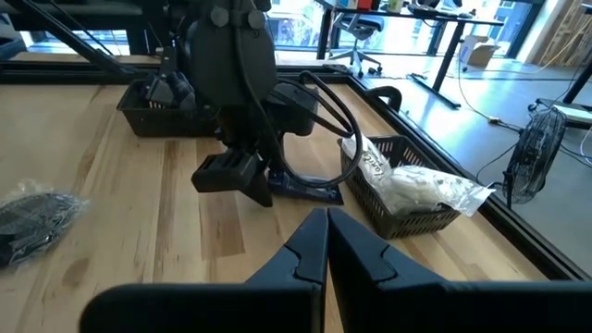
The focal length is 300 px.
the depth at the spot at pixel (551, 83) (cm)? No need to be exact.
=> ~387 centimetres
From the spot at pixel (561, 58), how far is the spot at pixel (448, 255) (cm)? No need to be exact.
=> ~556 centimetres
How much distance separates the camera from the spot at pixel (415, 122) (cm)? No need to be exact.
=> ~250 centimetres
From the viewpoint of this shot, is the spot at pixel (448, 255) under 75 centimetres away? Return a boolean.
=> true
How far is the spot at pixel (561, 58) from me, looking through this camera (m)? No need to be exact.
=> ~4.28 metres
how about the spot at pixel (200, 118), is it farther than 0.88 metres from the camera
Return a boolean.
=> false
